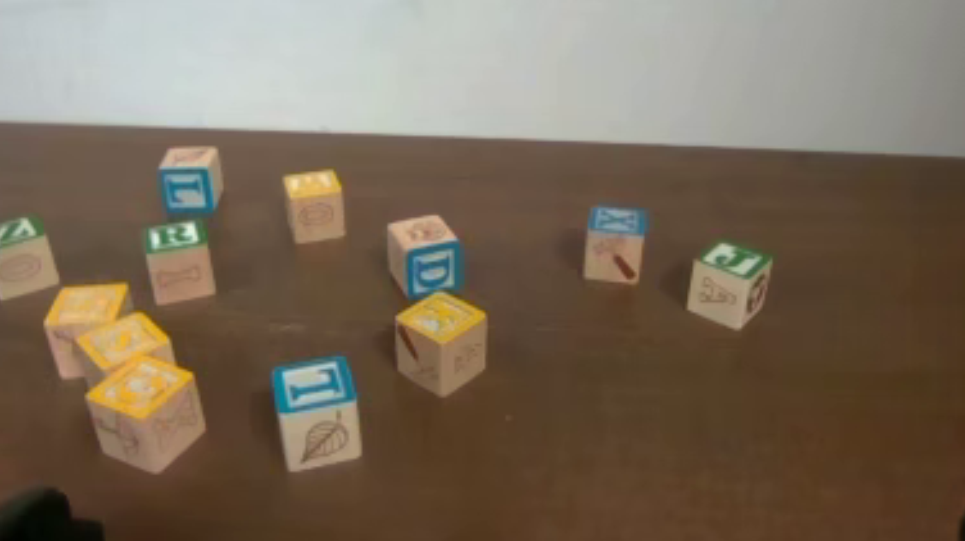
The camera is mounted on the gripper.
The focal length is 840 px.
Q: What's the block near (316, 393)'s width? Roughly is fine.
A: Best guess: 1 inch.
